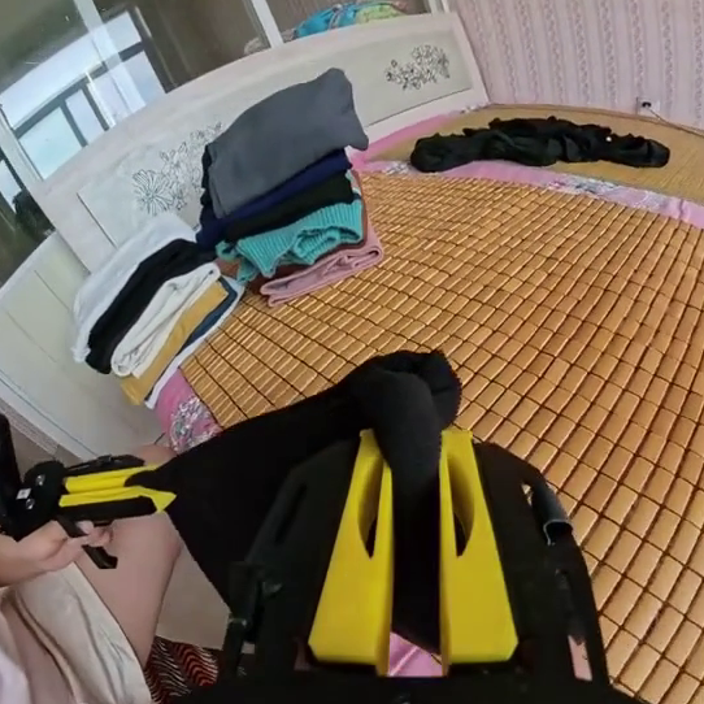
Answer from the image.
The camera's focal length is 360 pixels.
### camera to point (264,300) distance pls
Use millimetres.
The camera is separated from point (264,300) by 747 mm.

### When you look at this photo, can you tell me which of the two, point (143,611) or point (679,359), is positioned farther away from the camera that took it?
Ranking point (143,611) and point (679,359) by depth, the farther comes out as point (143,611).

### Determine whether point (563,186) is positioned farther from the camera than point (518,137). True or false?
false

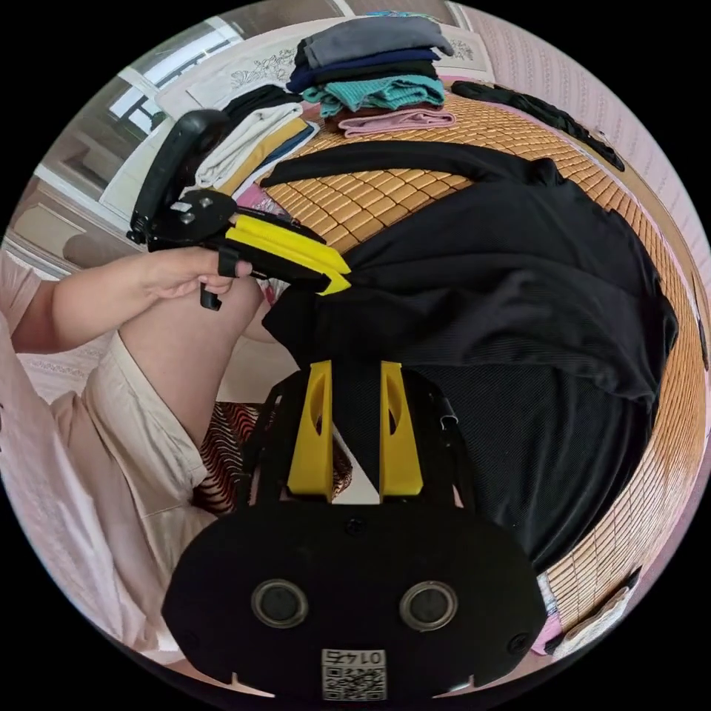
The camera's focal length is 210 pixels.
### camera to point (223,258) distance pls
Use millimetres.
The camera is separated from point (223,258) by 125 mm.

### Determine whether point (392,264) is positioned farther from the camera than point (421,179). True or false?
false

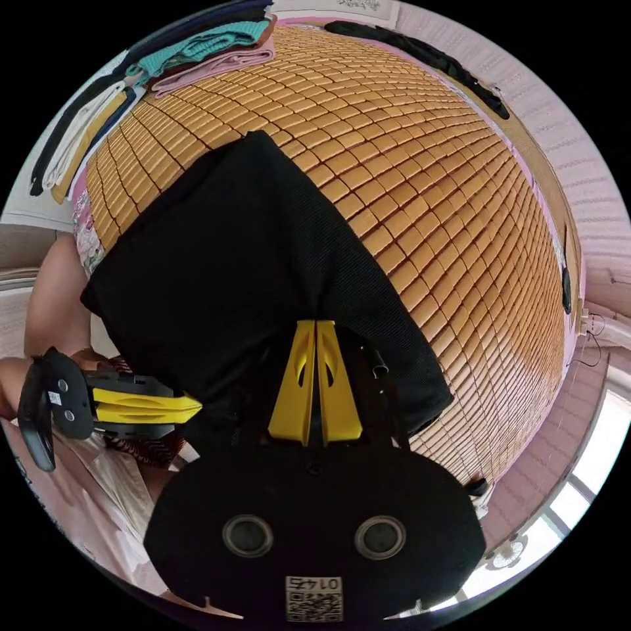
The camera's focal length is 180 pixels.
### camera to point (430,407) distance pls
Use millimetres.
The camera is separated from point (430,407) by 156 mm.

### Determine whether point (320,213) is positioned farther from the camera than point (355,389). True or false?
true

